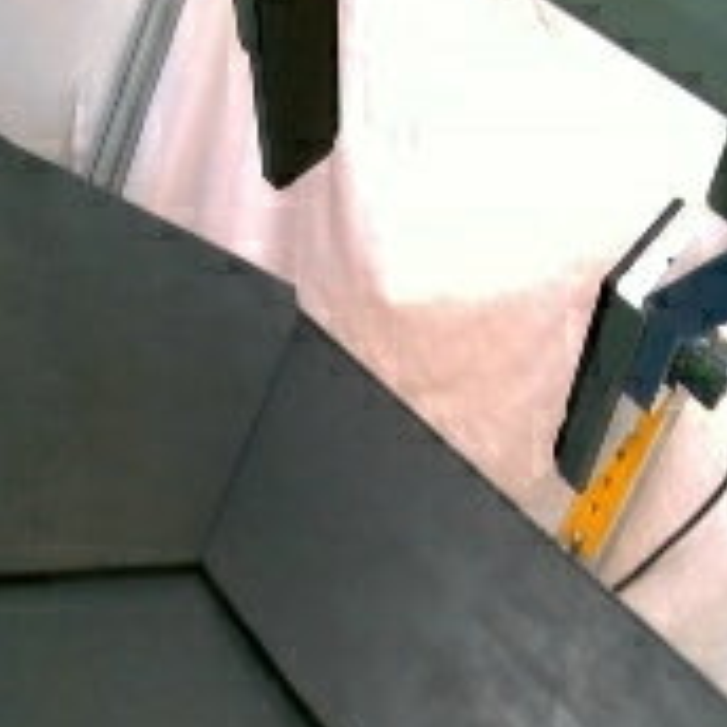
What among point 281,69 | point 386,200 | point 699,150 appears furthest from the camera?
point 386,200

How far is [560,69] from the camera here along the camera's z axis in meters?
0.662

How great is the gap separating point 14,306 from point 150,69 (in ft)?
2.042

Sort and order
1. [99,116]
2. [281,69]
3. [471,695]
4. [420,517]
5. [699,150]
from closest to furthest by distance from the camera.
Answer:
1. [281,69]
2. [471,695]
3. [420,517]
4. [699,150]
5. [99,116]

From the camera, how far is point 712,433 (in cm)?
54.0

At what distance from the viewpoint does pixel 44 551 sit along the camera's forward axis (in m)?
0.403

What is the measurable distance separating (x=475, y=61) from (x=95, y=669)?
568 millimetres

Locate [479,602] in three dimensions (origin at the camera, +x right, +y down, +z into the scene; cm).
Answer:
(8.5, 13.1, 47.5)

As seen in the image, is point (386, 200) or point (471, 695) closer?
point (471, 695)

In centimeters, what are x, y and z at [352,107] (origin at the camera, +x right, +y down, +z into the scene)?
(-1.1, -21.5, 75.8)

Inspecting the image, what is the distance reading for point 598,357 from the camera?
0.373 feet

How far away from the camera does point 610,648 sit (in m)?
0.452

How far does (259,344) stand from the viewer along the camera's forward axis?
600mm

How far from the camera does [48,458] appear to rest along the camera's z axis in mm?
416

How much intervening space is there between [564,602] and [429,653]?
105 millimetres

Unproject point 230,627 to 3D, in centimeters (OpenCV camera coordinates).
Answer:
(-9.7, 14.5, 47.9)

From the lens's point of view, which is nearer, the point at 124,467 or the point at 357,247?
the point at 124,467

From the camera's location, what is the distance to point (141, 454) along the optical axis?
0.474 meters

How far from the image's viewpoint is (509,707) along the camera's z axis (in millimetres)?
430

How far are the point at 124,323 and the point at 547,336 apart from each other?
36.4cm

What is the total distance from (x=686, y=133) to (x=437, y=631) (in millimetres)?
393

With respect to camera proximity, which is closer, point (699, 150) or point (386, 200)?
point (699, 150)

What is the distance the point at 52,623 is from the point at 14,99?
0.719 metres
